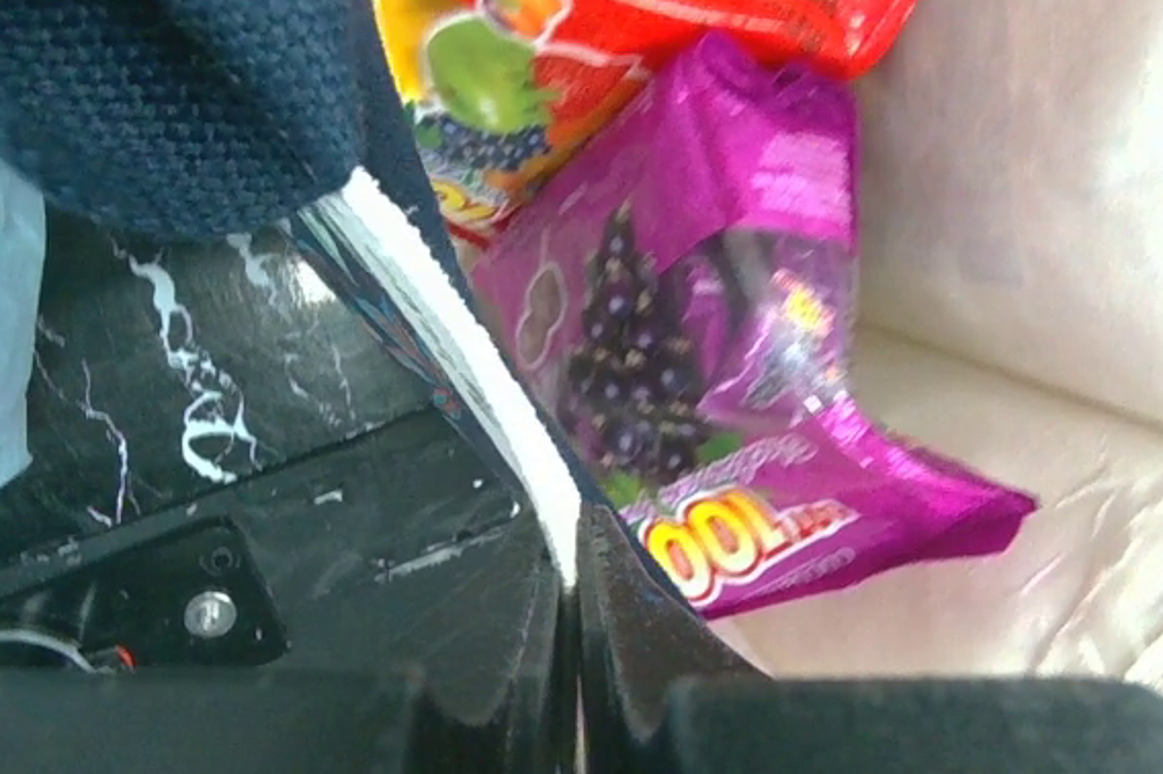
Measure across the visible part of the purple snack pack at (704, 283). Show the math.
Actual size ~ 14.1 cm
Edge pixels: (627, 109), (840, 586)
Size in pixels = sqrt((840 - 627)**2 + (586 - 109)**2) = 522 px
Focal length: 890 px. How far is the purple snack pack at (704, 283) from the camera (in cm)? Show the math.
Distance from the camera = focal length * actual size / size in pixels = 890 * 14.1 / 522 = 24.0 cm
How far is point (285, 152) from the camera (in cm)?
8.1
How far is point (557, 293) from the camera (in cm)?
27.5
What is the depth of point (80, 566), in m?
0.340
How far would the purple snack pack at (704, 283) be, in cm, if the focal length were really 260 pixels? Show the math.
Distance from the camera = focal length * actual size / size in pixels = 260 * 14.1 / 522 = 7.0 cm
